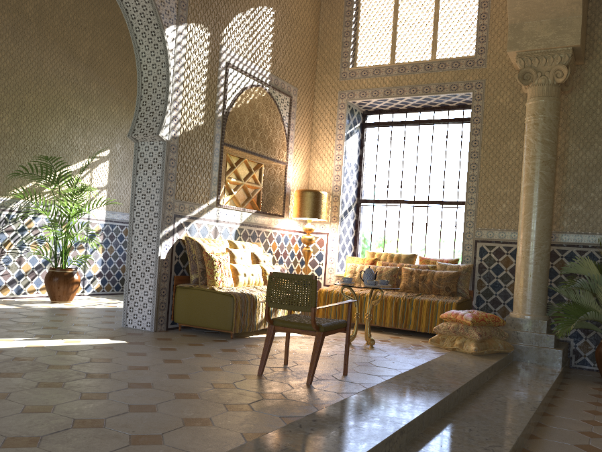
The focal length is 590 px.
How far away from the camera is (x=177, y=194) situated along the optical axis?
9953mm

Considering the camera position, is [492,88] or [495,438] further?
[492,88]

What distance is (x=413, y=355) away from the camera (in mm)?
9005

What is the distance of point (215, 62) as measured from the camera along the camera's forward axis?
423 inches

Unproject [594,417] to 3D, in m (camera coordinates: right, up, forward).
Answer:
(3.71, -2.41, 7.47)

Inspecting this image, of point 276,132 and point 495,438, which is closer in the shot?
point 495,438

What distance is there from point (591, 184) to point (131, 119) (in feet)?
36.7

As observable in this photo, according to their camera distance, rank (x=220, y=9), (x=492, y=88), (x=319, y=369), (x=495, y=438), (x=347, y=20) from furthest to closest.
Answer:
1. (x=347, y=20)
2. (x=492, y=88)
3. (x=220, y=9)
4. (x=319, y=369)
5. (x=495, y=438)

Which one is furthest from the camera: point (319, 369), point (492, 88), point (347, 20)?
point (347, 20)

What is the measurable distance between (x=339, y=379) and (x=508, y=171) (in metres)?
6.85

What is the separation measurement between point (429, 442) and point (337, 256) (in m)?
8.35

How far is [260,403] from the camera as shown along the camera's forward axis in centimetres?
554

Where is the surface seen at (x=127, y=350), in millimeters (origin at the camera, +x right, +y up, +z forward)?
(-2304, -1645, 7782)

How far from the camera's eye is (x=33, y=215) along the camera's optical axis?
13.3m

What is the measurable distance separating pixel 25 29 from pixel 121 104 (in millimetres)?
3039

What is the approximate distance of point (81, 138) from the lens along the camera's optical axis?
14454 mm

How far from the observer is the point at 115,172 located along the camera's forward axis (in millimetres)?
15455

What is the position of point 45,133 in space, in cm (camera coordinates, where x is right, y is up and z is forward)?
(-582, 211, 1356)

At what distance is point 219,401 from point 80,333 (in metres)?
4.22

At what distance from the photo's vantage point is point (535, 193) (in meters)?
10.8

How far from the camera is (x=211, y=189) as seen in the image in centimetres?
1077

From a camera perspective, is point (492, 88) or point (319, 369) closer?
point (319, 369)

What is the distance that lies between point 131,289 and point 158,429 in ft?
18.2
